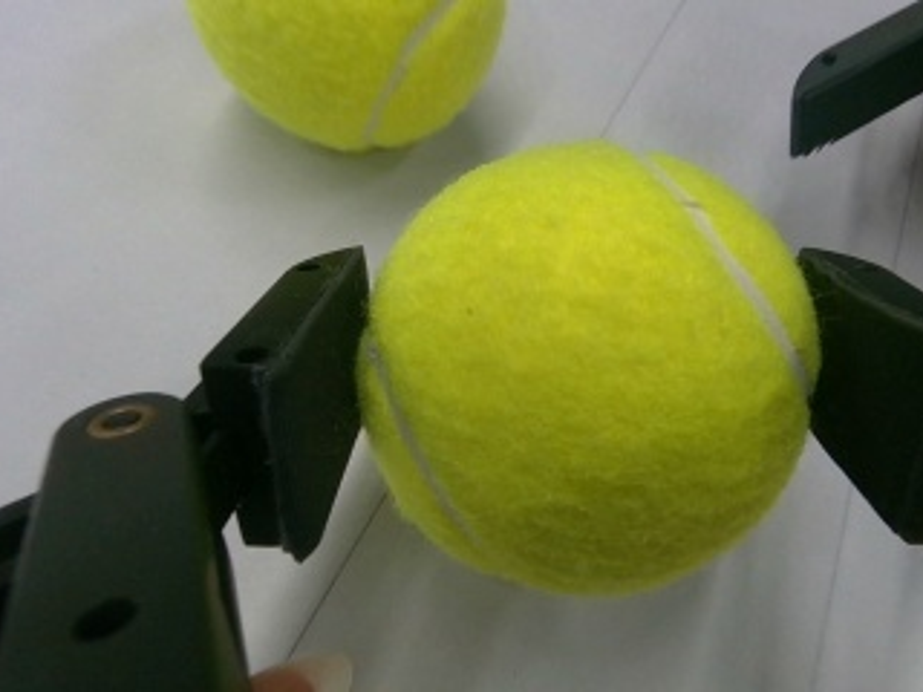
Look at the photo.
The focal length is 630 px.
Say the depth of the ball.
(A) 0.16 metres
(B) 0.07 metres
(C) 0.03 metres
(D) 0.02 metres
B
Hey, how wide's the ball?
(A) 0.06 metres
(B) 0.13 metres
A
